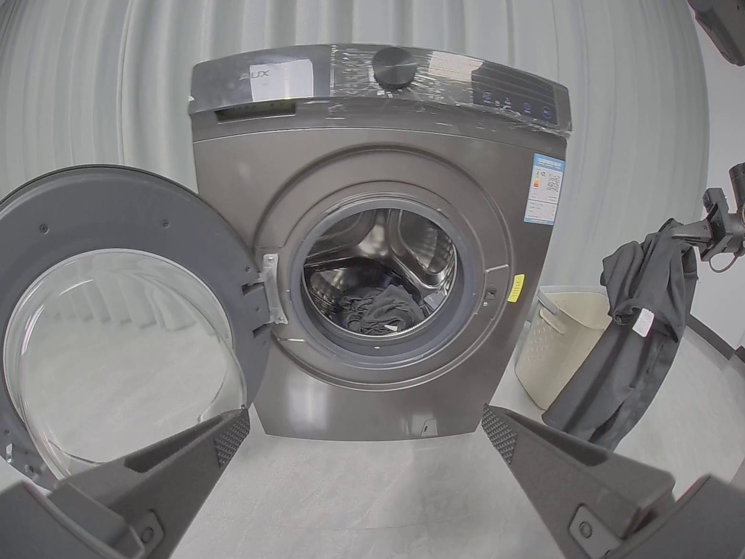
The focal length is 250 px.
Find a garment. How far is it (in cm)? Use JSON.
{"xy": [372, 310], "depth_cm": 56.4}
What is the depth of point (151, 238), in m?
0.217
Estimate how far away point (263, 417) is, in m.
0.562
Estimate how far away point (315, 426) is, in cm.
57.3
